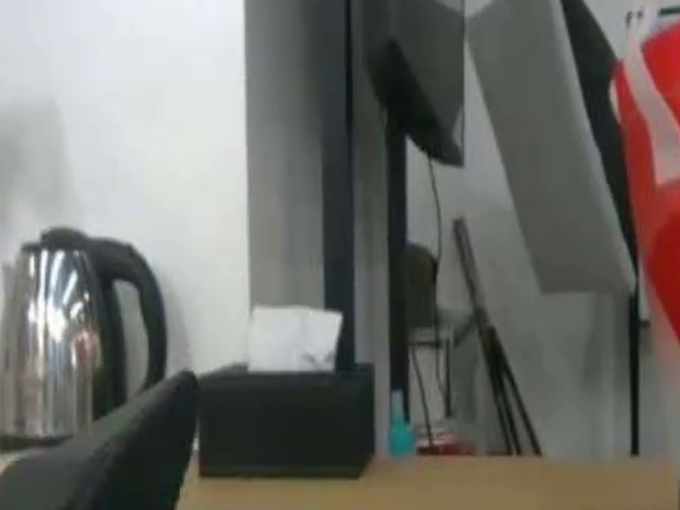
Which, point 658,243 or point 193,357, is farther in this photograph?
point 193,357

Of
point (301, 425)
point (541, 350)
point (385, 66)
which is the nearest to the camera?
point (301, 425)

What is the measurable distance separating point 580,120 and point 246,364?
3.487 feet

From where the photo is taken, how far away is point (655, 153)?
357 millimetres

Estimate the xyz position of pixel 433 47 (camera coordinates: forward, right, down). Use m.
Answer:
(1.108, 0.155, -0.248)

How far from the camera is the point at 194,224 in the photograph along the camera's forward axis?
3.221ft

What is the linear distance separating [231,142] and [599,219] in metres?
1.141

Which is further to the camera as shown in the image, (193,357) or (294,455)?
(193,357)

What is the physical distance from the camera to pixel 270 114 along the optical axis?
1.026 metres

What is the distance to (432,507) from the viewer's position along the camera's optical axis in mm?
683

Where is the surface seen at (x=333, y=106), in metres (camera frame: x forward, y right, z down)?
(1.049, -0.003, -0.165)

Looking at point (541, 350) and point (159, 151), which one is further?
point (541, 350)

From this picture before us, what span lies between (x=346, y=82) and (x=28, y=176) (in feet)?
1.536

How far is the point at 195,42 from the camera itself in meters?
0.979

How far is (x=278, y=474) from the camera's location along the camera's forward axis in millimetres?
831

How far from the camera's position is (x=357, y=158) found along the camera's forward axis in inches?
46.88

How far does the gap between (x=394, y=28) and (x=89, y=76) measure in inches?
17.26

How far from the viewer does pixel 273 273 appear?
1028mm

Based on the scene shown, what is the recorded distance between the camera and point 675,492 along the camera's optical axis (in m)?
0.692

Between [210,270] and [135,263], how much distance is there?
10.0 cm

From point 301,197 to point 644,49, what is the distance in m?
0.803

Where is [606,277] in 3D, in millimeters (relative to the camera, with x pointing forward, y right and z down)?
(1902, 771, 49)

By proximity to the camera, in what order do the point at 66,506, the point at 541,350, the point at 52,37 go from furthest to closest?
the point at 541,350, the point at 52,37, the point at 66,506
